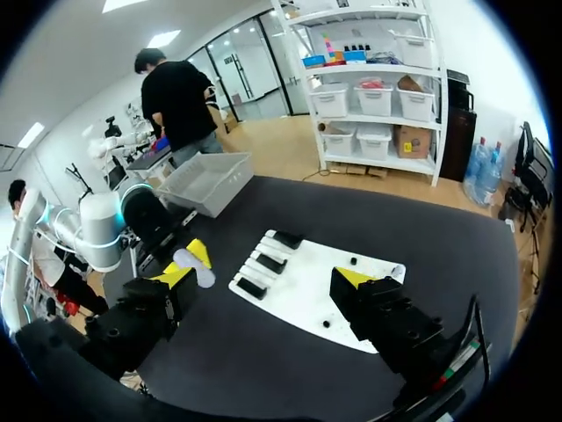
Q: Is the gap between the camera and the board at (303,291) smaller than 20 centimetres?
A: no
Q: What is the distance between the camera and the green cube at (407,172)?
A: can't see any green cube
